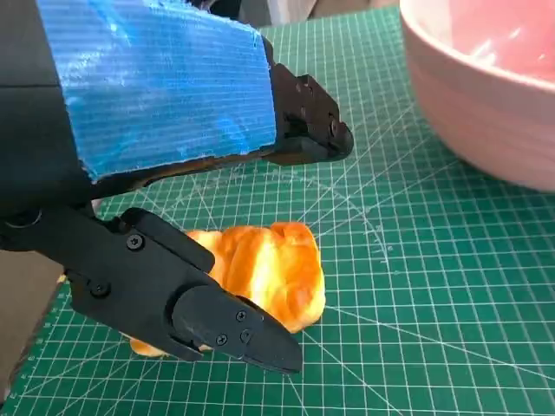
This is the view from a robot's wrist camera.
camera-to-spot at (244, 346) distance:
9.7 cm
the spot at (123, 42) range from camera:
5.6 cm
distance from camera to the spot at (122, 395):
17.4 cm
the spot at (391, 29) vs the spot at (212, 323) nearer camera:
The spot at (212, 323)
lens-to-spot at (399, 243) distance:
20.0 cm
